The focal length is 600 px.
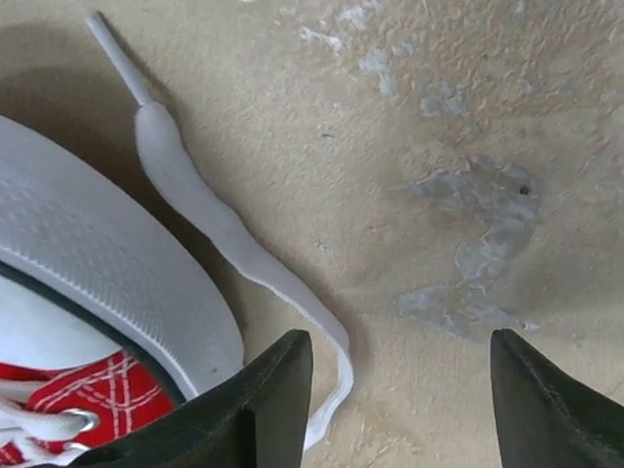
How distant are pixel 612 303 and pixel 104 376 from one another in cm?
12.1

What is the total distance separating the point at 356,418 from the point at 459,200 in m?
0.097

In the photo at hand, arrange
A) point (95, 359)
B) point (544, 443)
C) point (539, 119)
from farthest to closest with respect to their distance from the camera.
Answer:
point (95, 359) → point (539, 119) → point (544, 443)

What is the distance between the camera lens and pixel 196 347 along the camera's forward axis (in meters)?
0.150

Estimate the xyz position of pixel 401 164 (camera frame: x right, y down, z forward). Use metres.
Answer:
(0.020, -0.015, 0.130)

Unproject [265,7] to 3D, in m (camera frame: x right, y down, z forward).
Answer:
(-0.008, -0.042, 0.117)

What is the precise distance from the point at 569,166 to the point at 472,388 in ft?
0.264

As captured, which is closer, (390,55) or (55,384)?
(390,55)

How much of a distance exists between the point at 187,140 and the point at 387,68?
2.00 inches

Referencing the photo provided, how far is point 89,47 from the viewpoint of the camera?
0.134 m

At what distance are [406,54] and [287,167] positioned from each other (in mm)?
39

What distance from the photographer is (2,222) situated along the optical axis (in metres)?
0.117

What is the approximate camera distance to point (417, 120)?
0.402ft

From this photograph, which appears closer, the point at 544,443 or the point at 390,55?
the point at 544,443

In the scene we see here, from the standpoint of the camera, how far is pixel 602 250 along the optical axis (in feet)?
0.422

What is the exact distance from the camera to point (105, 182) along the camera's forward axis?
0.430ft

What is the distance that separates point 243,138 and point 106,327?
50 millimetres

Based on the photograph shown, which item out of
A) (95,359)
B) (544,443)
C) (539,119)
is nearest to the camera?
(544,443)

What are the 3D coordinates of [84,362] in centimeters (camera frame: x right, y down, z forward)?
(-4.9, 2.8, 13.7)

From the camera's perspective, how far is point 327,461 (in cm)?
22.0

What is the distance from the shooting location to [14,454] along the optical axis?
0.573 ft

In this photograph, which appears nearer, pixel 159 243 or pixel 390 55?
pixel 390 55

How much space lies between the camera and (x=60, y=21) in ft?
0.434
